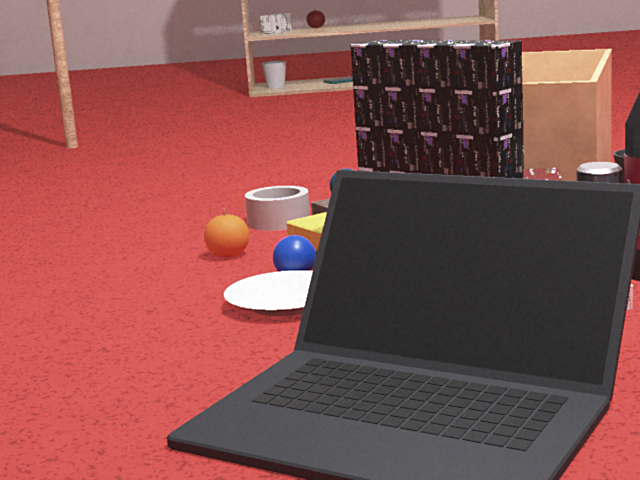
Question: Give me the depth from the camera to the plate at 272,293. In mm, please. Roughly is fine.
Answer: 1310 millimeters

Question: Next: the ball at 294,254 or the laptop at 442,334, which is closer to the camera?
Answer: The laptop

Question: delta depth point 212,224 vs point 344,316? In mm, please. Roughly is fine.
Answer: 393 millimeters

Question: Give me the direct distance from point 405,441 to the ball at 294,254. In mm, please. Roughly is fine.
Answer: 501 millimeters

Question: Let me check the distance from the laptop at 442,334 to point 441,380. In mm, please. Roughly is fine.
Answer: 53 millimeters

